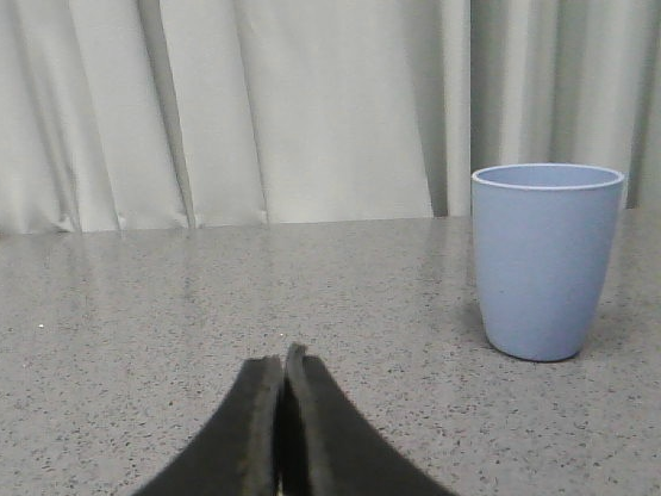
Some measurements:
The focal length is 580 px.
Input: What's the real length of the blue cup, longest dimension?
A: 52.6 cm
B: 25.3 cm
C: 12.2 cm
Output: C: 12.2 cm
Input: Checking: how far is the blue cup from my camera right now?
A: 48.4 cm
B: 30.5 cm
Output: B: 30.5 cm
